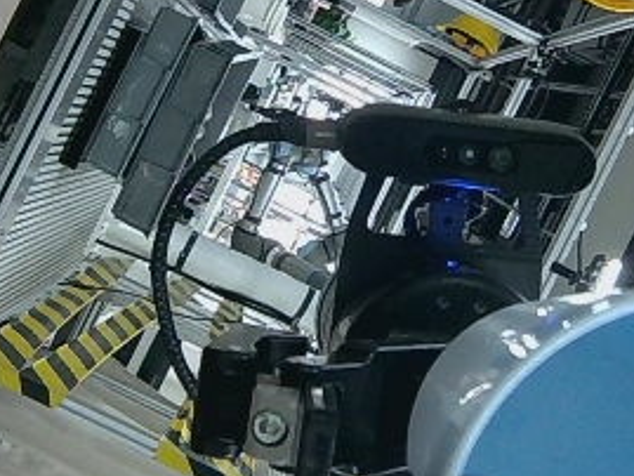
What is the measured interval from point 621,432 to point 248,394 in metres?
0.13

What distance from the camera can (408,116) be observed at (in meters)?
0.34

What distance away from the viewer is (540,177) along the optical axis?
345 millimetres

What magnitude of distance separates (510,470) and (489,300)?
4.67 inches

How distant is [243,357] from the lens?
32.5 centimetres

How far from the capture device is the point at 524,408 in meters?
0.21

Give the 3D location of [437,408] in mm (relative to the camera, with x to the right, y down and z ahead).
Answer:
(21, 29, 190)

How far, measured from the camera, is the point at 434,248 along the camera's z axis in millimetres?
355

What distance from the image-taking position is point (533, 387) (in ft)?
0.68

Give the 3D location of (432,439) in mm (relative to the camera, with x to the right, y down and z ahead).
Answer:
(19, 33, 185)

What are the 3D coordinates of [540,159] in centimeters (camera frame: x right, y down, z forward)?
(7.1, -2.5, 34.3)

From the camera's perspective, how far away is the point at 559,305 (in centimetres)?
18.9

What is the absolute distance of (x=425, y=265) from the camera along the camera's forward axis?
34.8cm

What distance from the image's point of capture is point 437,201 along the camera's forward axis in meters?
0.35
